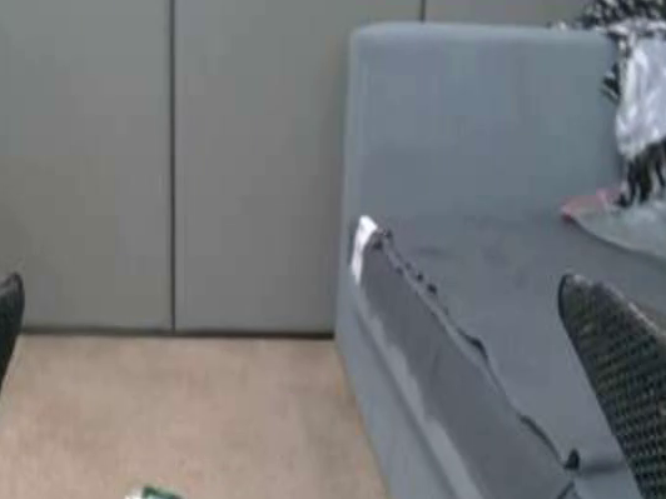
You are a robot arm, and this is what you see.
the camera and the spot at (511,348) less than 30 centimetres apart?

no

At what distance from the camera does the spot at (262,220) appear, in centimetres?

The depth is 134.8 centimetres.

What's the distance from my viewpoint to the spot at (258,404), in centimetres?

About 114.6 centimetres from the camera.

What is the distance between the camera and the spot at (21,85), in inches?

It's roughly 47.1 inches from the lens.

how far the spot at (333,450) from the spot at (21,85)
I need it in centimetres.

That's roughly 83.9 centimetres.

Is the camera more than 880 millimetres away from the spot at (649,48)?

yes

